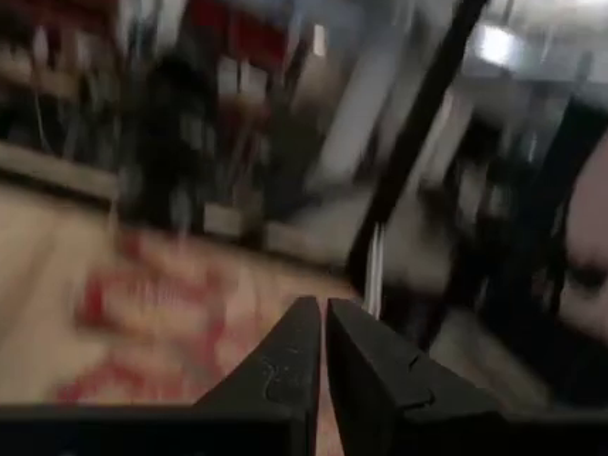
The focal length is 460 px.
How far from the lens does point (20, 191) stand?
63.0cm

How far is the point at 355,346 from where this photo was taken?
7.9 cm

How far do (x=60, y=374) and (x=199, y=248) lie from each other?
33.9cm

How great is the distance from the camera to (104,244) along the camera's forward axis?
585mm

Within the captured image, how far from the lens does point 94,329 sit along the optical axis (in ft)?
1.393

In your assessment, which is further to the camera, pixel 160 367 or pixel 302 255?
pixel 302 255

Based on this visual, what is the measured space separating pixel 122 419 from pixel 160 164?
0.765 metres

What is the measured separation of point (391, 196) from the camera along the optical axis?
0.868m

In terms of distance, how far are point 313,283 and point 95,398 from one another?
0.424 metres

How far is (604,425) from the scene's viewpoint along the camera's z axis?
3.5 centimetres

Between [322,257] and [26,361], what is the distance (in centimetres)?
56.4

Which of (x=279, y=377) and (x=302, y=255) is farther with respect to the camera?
(x=302, y=255)

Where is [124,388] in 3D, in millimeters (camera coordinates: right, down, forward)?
(-150, 134, 372)

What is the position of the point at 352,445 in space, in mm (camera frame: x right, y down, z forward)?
(9, 39, 82)

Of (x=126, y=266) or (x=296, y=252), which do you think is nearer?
(x=126, y=266)

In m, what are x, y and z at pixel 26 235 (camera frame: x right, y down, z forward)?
(-0.331, 0.009, 0.531)

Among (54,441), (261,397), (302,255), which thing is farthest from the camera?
(302,255)

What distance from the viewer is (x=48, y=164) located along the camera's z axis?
0.754 metres

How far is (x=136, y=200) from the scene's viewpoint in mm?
750

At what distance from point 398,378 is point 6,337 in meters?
0.408

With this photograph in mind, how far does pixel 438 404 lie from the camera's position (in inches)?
2.32

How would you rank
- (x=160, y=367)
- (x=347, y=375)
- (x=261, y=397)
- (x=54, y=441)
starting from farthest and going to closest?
(x=160, y=367), (x=347, y=375), (x=261, y=397), (x=54, y=441)

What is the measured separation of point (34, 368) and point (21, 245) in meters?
0.210
